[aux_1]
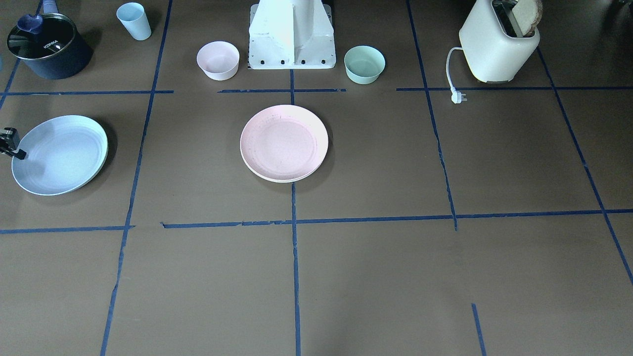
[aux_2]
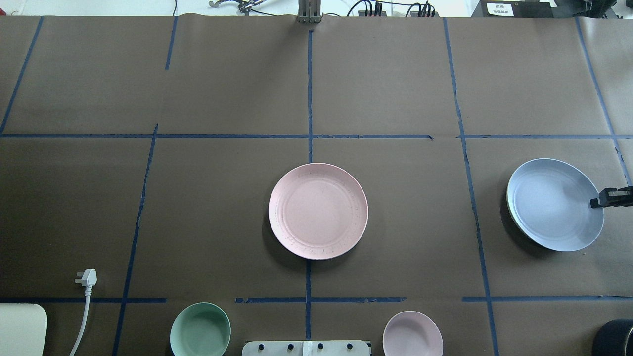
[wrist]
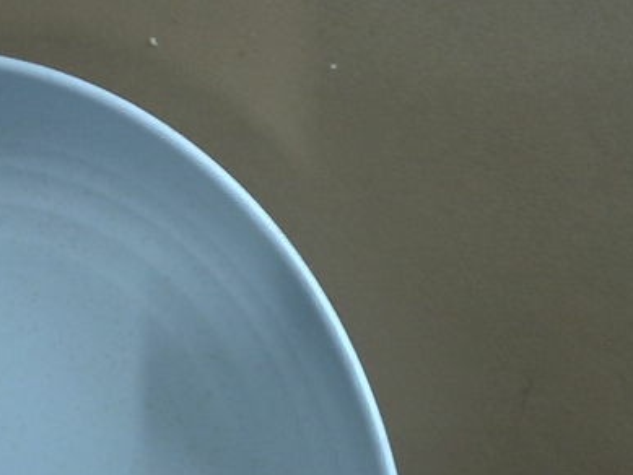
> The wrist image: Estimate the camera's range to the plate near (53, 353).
~0.184 meters
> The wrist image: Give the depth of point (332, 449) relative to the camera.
~0.166 meters
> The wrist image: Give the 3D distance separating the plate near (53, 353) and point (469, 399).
~0.099 meters
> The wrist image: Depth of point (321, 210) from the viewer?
~0.176 meters
